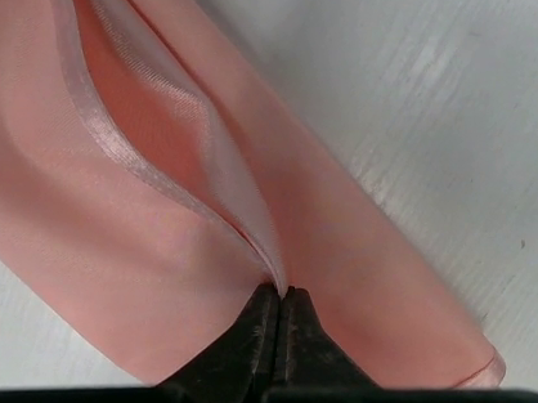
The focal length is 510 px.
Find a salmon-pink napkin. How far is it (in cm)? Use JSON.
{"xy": [72, 107], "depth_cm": 13.6}
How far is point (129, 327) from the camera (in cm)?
16.4
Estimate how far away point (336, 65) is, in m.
0.149
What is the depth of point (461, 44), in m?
0.150
